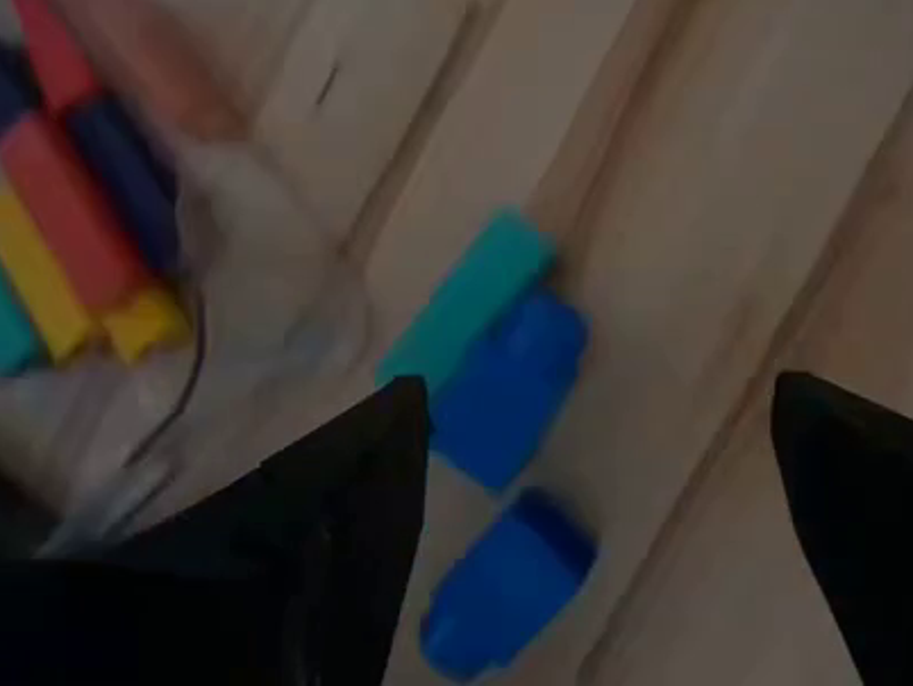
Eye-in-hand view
sideways offset of the teal bar from fingertips ... Left by 3.6 cm
fingertip-to-blue brick lateral offset ... Left by 2.1 cm
gripper advance to level with the blue brick ... 10.4 cm
TCP to the teal bar along tool axis ... 13.0 cm
